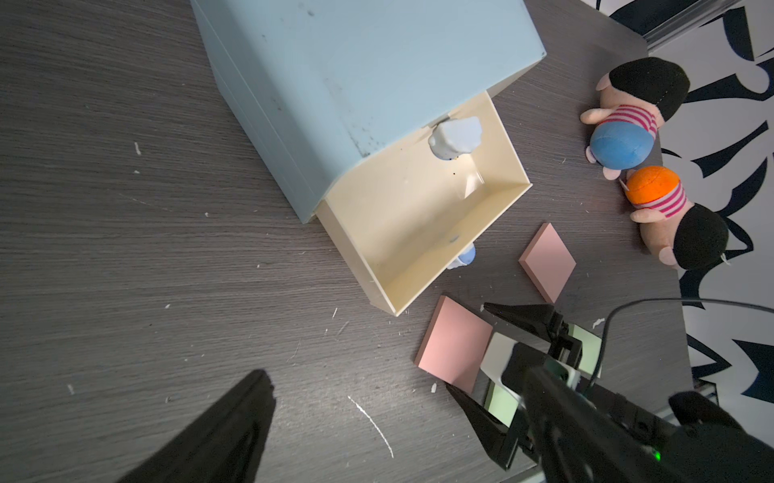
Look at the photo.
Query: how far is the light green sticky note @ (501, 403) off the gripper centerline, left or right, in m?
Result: right: 0.130
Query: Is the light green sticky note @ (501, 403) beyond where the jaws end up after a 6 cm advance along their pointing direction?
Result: yes
